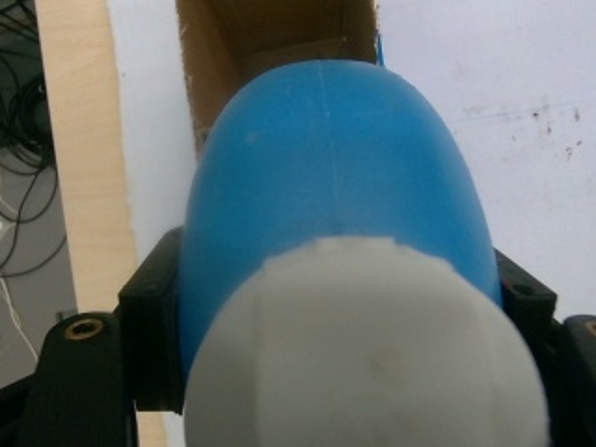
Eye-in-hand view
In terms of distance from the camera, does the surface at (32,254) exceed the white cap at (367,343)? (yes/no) Yes.
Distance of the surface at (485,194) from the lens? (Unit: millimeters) 355 millimeters.
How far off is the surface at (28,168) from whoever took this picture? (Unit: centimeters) 110.0 centimeters.
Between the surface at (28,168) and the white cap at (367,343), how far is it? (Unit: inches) 51.4 inches.
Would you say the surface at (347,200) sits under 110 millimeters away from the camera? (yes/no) Yes.
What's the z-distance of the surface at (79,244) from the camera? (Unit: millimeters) 415 millimeters.
